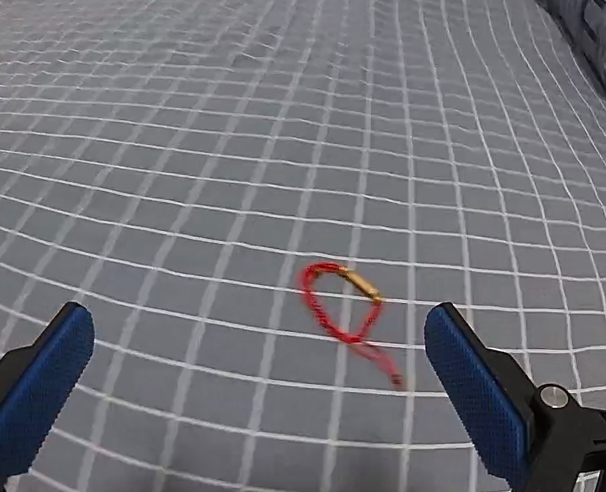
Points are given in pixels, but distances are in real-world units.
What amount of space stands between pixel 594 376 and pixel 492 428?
0.944ft

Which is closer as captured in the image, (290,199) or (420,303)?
(420,303)

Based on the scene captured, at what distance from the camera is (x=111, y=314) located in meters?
0.280

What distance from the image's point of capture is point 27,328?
10.26 inches

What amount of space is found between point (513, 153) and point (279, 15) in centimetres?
45.7

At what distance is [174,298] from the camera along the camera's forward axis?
0.968ft

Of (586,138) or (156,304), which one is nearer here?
(156,304)

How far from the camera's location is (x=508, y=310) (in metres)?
0.307

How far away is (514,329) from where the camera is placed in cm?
29.7

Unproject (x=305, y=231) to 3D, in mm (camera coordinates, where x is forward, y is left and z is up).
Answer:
(349, -2, 12)

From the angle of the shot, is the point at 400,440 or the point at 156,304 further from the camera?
the point at 156,304

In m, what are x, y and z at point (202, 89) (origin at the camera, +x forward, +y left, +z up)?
(0.481, 0.125, 0.196)

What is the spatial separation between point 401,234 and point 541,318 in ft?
0.479

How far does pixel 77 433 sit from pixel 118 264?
0.142 m

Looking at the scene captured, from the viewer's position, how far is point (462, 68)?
1.883ft

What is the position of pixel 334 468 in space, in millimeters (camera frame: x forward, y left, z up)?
(232, -22, -141)

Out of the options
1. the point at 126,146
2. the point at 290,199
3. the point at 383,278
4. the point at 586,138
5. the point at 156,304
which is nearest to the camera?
the point at 156,304

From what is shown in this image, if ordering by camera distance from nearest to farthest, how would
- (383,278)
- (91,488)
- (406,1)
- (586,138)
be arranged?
(91,488), (383,278), (586,138), (406,1)

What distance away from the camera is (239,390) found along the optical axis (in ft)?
0.847

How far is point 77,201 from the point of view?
13.65 inches

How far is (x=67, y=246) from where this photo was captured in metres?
0.312

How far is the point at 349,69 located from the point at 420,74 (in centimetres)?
10.9

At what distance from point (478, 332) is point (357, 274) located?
108 mm
